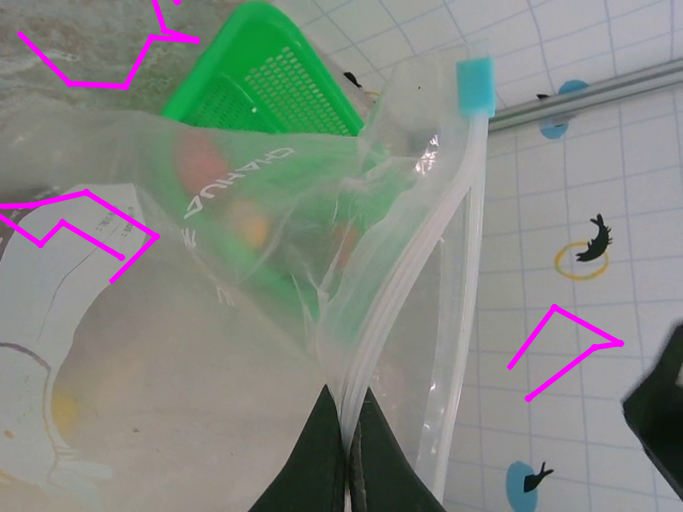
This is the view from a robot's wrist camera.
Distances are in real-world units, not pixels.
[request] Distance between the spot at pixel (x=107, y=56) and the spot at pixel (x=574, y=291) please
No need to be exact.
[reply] 0.73 m
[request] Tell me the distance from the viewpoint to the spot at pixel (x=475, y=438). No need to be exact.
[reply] 0.75 m
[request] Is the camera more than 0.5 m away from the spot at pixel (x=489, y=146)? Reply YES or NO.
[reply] YES
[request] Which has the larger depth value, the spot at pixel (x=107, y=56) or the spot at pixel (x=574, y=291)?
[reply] the spot at pixel (x=574, y=291)
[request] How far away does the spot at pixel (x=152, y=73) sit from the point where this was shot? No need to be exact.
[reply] 0.42 m
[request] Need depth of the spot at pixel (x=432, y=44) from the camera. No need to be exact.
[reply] 0.66 m
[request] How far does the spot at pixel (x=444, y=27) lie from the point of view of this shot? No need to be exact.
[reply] 0.62 m
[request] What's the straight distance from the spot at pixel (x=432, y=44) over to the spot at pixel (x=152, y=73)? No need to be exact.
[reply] 0.44 m
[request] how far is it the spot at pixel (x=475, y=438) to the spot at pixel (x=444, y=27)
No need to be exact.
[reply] 0.69 m
